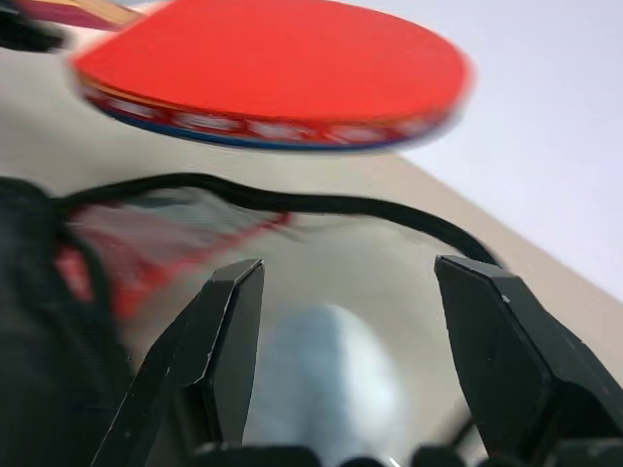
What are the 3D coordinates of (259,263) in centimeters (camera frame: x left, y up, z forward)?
(1.3, -0.8, 10.0)

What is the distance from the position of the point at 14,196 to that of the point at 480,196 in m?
0.544

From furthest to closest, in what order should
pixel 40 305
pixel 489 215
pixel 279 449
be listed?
1. pixel 489 215
2. pixel 40 305
3. pixel 279 449

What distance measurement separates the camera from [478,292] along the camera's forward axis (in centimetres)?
8.1

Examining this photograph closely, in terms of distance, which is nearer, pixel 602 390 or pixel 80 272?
pixel 602 390

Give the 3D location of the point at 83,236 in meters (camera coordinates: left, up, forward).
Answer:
(0.130, -0.002, 0.222)

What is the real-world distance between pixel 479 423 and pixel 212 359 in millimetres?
53

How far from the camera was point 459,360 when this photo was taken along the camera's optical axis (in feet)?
0.292

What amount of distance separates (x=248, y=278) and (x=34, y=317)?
0.486 feet

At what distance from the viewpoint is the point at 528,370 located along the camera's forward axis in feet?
0.211

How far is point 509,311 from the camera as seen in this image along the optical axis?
0.071 meters

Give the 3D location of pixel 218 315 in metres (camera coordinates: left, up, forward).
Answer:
(0.017, -0.015, 0.071)

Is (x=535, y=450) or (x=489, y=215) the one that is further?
(x=489, y=215)

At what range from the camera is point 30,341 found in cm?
16.9

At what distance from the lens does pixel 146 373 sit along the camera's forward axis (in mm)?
62

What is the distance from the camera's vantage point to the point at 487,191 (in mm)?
569

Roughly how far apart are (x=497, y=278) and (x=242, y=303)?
0.050m

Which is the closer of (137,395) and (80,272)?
(137,395)

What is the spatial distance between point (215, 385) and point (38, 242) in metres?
0.195

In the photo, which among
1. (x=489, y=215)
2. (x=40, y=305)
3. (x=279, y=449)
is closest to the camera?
(x=279, y=449)

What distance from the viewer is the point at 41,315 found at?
17.9 centimetres

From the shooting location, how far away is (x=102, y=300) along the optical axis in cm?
19.5
